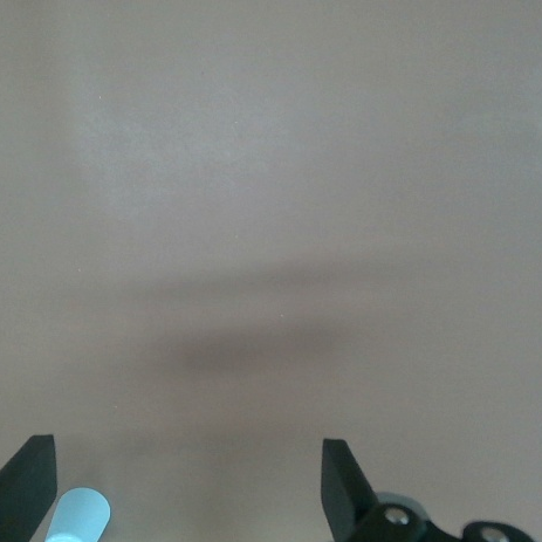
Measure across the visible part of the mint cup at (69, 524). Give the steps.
Actual span ≈ 6.6 cm
Edge pixels: (53, 519), (100, 535)
Span in pixels = sqrt((100 - 53)^2 + (535 - 519)^2) = 50 px
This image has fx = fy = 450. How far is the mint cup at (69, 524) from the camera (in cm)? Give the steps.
Distance from the camera = focal length * actual span / span in pixels = 450 * 6.6 / 50 = 59.4 cm
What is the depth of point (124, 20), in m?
0.528
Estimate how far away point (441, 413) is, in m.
0.616
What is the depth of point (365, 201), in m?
0.566
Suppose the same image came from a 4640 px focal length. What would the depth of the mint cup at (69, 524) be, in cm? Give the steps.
Distance from the camera = focal length * actual span / span in pixels = 4640 * 6.6 / 50 = 612.5 cm
